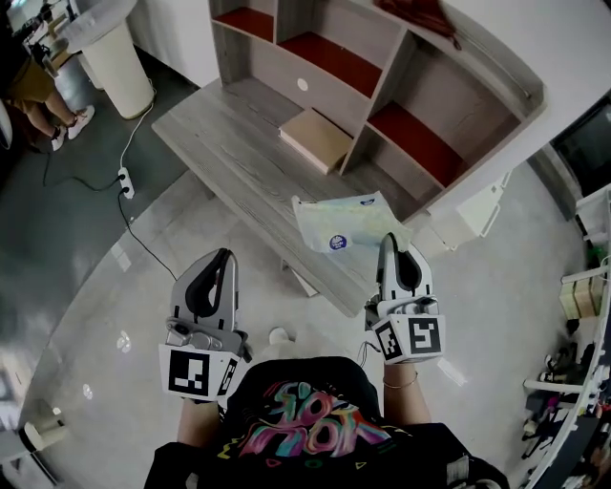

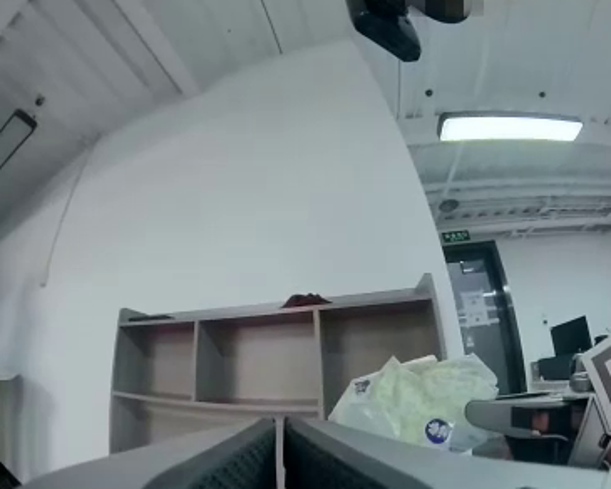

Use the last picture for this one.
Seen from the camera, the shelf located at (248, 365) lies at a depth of 0.66 m.
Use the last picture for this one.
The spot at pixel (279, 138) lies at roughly 1.13 m from the camera.
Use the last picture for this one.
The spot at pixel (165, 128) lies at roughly 1.48 m from the camera.
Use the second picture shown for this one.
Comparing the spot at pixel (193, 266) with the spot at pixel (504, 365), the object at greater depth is the spot at pixel (504, 365).
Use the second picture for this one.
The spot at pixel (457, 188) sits 2.82 m from the camera.
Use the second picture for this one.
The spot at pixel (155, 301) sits 0.86 m from the camera.
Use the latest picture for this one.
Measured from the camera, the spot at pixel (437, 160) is 2.51 m away.
